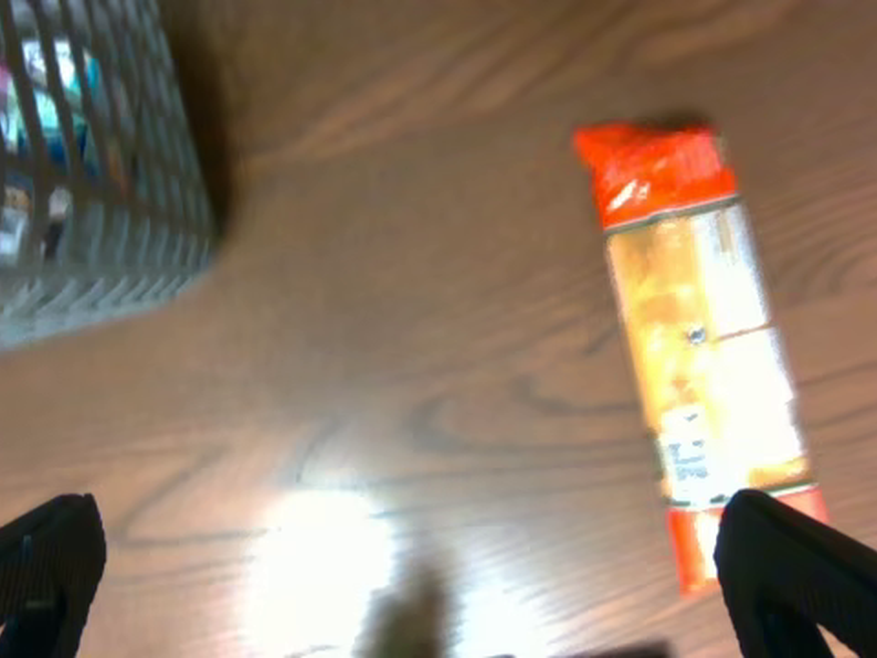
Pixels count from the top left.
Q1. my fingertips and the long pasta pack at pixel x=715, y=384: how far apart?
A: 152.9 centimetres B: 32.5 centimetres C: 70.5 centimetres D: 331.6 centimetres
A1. B

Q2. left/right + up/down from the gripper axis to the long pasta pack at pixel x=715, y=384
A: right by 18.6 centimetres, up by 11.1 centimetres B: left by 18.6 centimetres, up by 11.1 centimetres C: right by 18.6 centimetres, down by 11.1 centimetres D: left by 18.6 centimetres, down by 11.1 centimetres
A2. C

